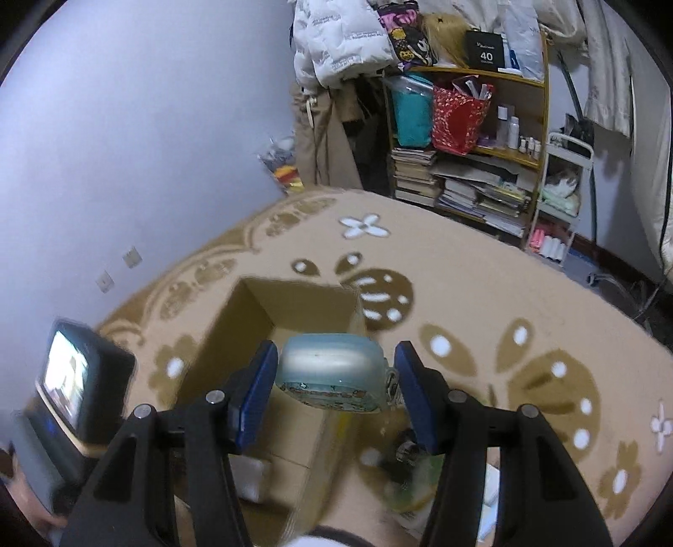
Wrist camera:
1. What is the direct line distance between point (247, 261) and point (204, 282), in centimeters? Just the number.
9.9
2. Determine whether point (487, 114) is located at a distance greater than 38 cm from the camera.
Yes
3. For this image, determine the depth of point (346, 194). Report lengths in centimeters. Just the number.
63.3
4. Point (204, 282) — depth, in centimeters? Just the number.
47.0
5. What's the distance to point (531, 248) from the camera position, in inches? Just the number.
33.5
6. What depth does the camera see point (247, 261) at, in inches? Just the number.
19.0
